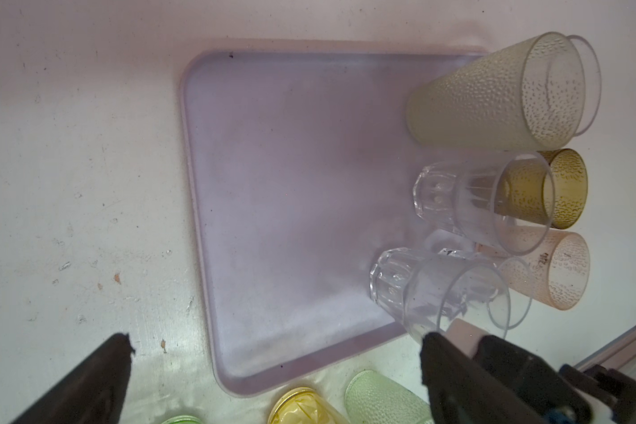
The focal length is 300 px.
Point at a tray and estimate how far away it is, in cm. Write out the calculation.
Location: (307, 160)
Edges: (324, 366), (328, 53)
Size in pixels = sqrt((328 - 324)^2 + (366 - 53)^2) = 313 px
Actual size ≈ 27.3 cm
Distance = focal length * actual size / size in pixels = 300 * 27.3 / 313 = 26.2 cm
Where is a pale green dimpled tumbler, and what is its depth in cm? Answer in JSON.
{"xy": [387, 413], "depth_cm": 25.8}
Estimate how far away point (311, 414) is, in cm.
26.1
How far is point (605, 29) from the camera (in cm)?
44.9
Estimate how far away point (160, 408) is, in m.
0.24
